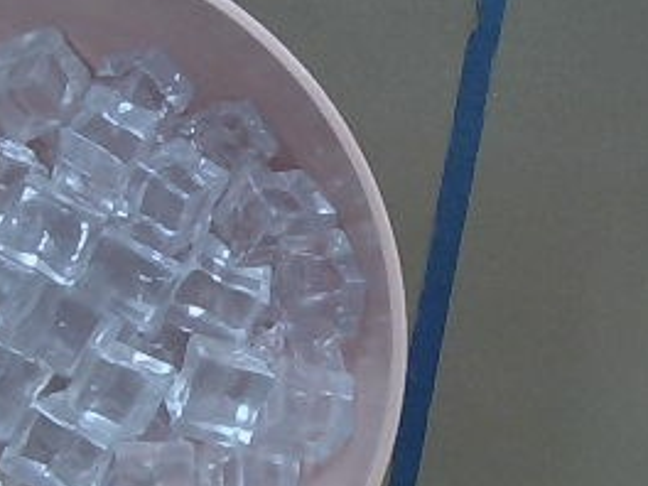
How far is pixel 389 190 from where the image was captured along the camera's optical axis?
371 mm

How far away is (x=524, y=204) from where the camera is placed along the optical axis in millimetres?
368

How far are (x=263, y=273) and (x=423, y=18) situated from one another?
109mm

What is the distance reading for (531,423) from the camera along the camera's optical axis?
364 millimetres

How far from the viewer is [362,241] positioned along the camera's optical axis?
296 millimetres

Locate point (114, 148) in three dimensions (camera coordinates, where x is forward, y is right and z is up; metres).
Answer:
(0.319, -0.058, 0.026)

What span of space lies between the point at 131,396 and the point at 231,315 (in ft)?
0.117

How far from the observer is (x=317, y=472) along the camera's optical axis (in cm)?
31.6

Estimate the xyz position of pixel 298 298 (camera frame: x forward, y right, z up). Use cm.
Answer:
(31.8, -0.7, -1.6)

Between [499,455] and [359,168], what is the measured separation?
13.3cm

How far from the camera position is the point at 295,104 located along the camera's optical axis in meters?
0.290

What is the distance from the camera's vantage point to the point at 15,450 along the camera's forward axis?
0.315 m

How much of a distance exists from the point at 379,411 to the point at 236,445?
0.169 ft

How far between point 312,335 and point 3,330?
0.280ft

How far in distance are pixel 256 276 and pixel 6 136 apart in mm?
81

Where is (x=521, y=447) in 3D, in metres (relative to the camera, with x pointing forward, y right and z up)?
(0.363, 0.064, -0.067)

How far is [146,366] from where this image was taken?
0.315 m

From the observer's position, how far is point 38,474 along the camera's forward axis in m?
0.317
